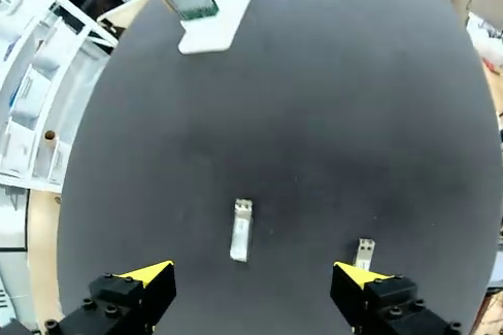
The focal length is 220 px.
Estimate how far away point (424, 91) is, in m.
0.170
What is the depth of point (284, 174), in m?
0.198
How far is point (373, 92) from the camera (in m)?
0.186
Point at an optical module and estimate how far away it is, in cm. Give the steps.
Pixel: (241, 231)
Endpoints: (238, 260), (244, 199)
Apparent size = √((244 - 238)² + (260 - 199)²) = 61 px
Real size ≈ 5.7 cm
Distance from the camera = focal length · real size / apparent size = 220 · 5.7 / 61 = 20.6 cm
